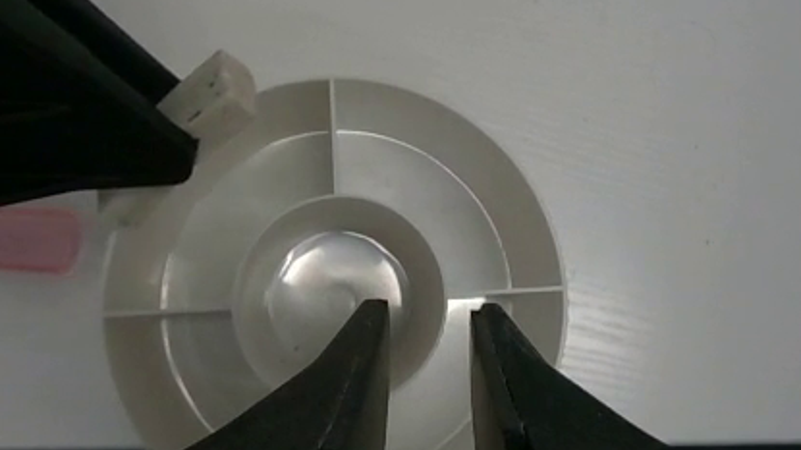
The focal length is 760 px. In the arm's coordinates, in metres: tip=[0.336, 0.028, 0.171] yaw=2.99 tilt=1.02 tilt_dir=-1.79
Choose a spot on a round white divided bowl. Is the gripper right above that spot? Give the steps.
Round white divided bowl: at (414, 226)
Going straight down, the gripper lands at: (402, 322)
Error right in the image ≈ 0.004 m
Error up in the image ≈ 0.028 m
Image right, in the arm's axes = (cos(yaw), sin(yaw)) = (cos(2.99), sin(2.99)) = (-0.989, 0.151)
Image up, in the arm's axes = (-sin(yaw), cos(yaw)) = (-0.151, -0.989)
Move = error right × image right + error up × image up = 0.004 × (-0.989, 0.151) + 0.028 × (-0.151, -0.989) = (-0.008, -0.027) m
Target = tip + move = (0.336, 0.028) + (-0.008, -0.027) = (0.328, 0.001) m
Length of the move = √((-0.008)² + (-0.027)²) = 0.028 m
Lined up (within 0.02 m)? 0.028 ≥ 0.02, so no
